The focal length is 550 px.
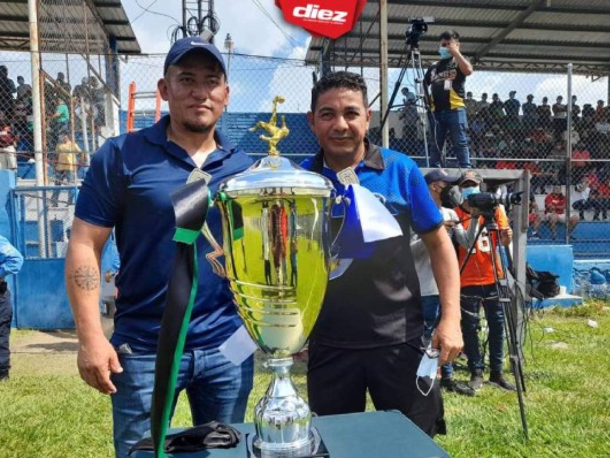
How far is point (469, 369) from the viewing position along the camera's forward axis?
4.60 metres

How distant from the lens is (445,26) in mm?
13140

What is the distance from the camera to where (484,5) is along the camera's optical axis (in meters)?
12.0

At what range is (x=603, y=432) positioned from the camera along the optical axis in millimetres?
3328

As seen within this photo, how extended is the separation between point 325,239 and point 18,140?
11.2m

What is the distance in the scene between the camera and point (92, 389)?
451 centimetres

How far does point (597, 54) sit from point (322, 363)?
655 inches

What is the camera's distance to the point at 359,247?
4.39 feet

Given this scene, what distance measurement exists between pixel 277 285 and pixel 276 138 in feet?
1.42

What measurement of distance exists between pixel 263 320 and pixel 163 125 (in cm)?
90

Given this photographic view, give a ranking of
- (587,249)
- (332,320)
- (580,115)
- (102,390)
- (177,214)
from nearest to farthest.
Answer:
(177,214) < (102,390) < (332,320) < (587,249) < (580,115)

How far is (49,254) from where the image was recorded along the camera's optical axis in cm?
764

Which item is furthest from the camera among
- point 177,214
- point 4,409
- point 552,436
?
point 4,409

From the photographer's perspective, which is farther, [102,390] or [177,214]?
[102,390]

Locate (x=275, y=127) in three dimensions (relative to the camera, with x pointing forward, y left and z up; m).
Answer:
(1.39, 0.07, 0.26)

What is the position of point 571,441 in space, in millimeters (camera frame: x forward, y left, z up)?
(3241, -1580, -1254)

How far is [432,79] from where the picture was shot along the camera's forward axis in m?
6.63

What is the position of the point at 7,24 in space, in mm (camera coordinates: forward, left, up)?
(13448, 7225, 4960)

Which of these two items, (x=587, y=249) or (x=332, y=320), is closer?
(x=332, y=320)

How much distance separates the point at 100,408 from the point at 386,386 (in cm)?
292

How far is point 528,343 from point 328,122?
4.92 metres

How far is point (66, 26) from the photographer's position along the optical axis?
920cm

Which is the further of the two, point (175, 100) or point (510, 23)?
point (510, 23)
